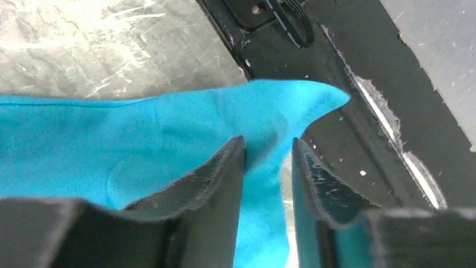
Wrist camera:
The garment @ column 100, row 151 - right of the hand or not?
=> no
Would the garment remain out ahead of the end effector after it moves 5.6 cm forward?
=> no
